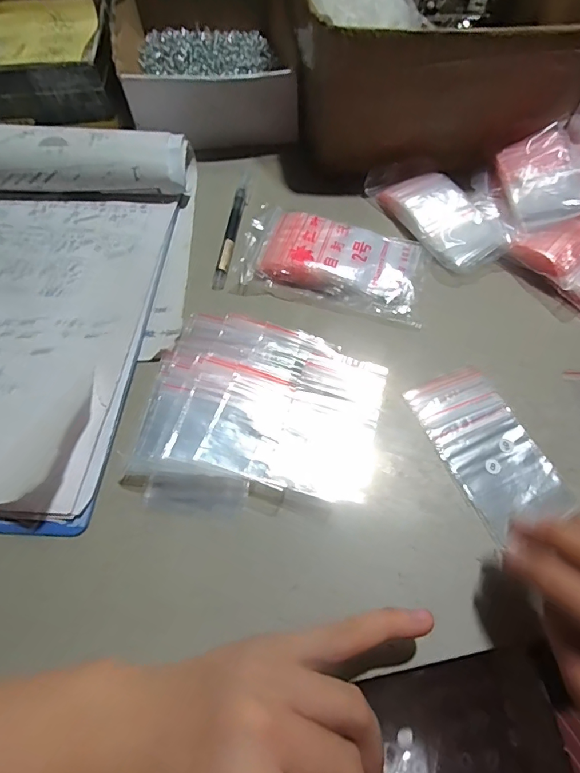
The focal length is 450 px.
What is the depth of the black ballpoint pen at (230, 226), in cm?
39.5
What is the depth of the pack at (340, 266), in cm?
36.4
